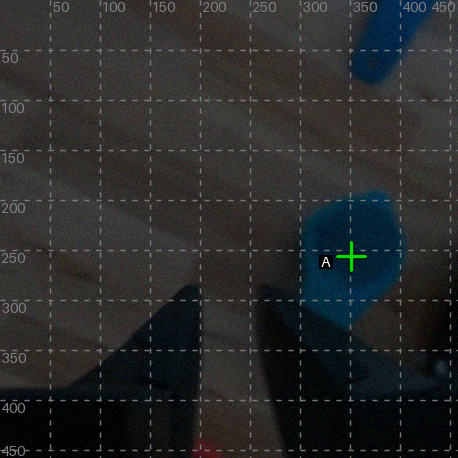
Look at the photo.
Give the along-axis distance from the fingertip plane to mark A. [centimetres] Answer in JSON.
{"result_cm": 18.0}
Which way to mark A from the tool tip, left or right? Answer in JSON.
{"result": "right"}
